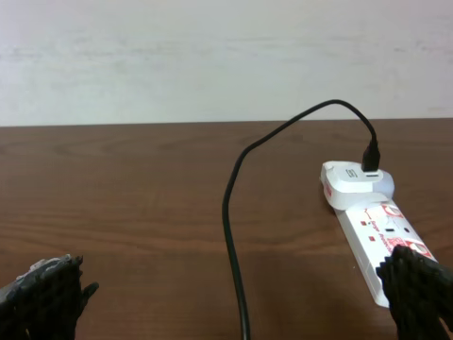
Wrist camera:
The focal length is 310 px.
Question: If the camera panned left, would the black plug's distance from the centre of the view grow?
(A) yes
(B) no
Answer: (A) yes

Question: If the gripper moved a little to the left in this view, would it get closer to the black plug?
(A) no
(B) yes
Answer: (A) no

